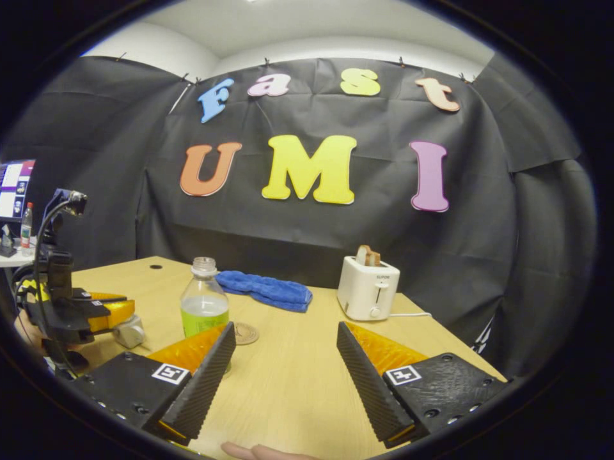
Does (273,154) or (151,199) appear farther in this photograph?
(151,199)

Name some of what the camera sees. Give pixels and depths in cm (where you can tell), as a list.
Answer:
- bottle (203, 301): 19.8 cm
- white teapot (129, 332)

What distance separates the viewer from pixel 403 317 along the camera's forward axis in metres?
0.490

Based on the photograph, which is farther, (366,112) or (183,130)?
(183,130)

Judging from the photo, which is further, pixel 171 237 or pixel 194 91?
pixel 194 91

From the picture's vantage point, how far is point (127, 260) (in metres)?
0.873

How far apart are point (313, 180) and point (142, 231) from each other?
1.050m

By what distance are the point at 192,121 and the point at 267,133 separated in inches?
24.49

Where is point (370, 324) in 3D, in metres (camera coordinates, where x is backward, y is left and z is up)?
(-0.455, -0.167, -0.271)

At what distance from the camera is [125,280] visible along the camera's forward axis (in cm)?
45.6

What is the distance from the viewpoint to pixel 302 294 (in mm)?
585

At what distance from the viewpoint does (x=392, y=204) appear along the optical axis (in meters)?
0.668

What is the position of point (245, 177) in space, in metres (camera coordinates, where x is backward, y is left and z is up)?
(-0.834, 0.260, 0.257)

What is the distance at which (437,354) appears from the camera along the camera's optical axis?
28.4cm

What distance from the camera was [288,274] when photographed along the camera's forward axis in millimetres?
770

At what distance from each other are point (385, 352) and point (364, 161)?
0.741 m

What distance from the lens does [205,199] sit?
2.858 feet

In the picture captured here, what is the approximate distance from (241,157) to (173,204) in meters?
0.471
